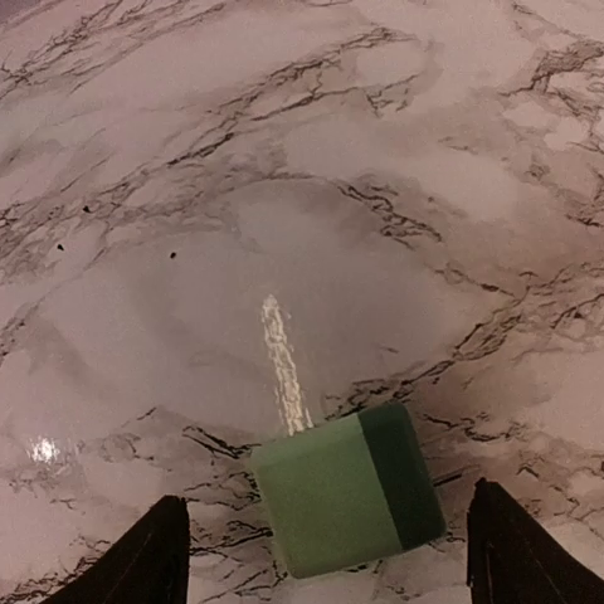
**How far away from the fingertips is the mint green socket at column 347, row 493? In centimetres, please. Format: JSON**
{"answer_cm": 1.3}

